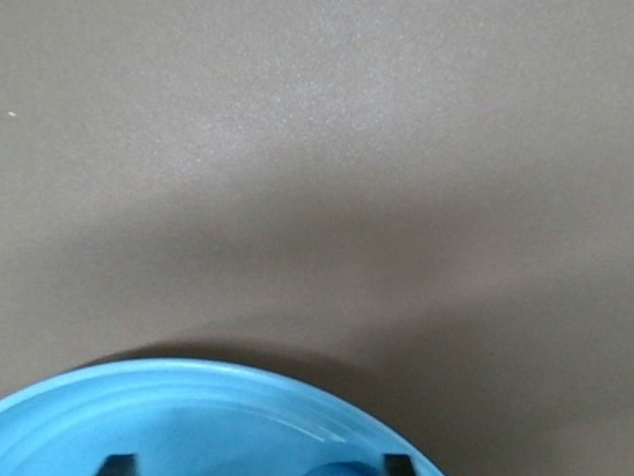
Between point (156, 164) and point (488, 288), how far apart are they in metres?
0.10

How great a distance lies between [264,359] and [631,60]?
0.14m

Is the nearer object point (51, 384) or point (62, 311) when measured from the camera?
point (51, 384)

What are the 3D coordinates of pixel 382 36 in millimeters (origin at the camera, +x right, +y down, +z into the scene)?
(19, -57, 181)

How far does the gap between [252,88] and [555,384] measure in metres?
0.13

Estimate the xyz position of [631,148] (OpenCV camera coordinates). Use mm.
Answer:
(91, -26, 184)

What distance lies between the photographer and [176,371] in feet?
0.56

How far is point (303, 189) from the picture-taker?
186 mm

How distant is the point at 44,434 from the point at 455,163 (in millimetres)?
145

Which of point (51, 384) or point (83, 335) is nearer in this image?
point (51, 384)

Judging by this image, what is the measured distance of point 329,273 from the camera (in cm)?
18.9

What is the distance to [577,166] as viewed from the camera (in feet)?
0.61

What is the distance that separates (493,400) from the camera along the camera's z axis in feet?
0.63

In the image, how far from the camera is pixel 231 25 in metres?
0.18

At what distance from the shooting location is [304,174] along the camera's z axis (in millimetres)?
186

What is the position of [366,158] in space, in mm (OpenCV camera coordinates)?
(14, -23, 185)

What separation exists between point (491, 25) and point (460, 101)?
0.90 inches

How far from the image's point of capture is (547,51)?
18.1cm

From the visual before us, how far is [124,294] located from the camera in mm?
190
